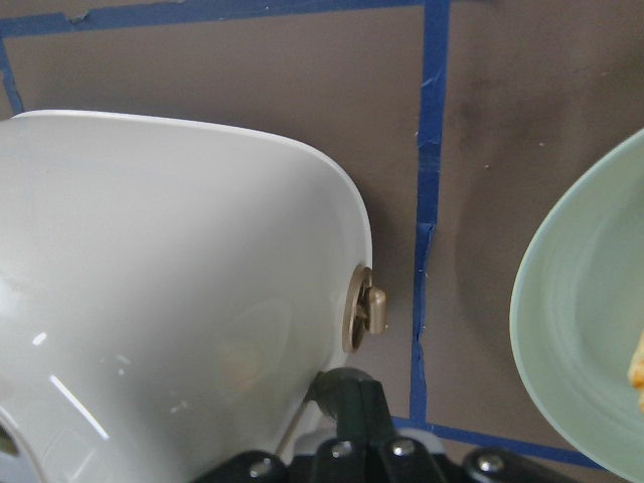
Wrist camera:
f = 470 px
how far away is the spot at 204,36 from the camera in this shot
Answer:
About 22 centimetres
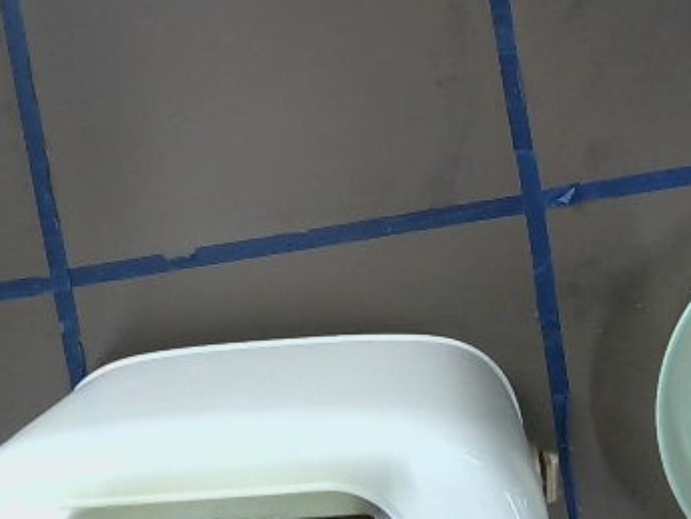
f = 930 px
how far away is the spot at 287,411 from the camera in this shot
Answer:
About 36 centimetres
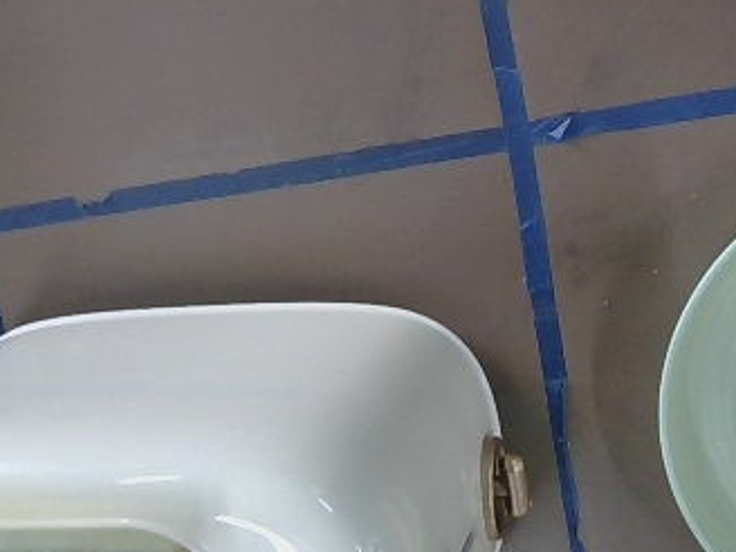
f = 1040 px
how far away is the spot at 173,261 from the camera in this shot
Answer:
About 46 centimetres
